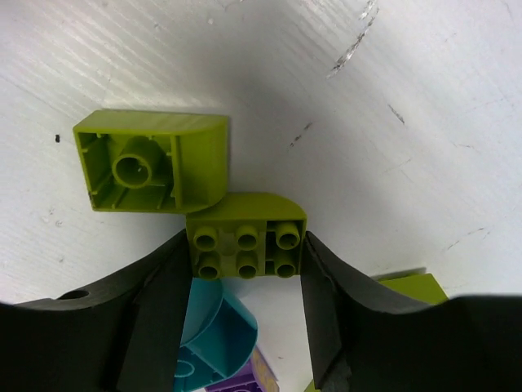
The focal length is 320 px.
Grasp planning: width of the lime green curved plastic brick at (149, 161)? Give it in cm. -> 5.0 centimeters
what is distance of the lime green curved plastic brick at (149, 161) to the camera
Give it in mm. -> 106 millimeters
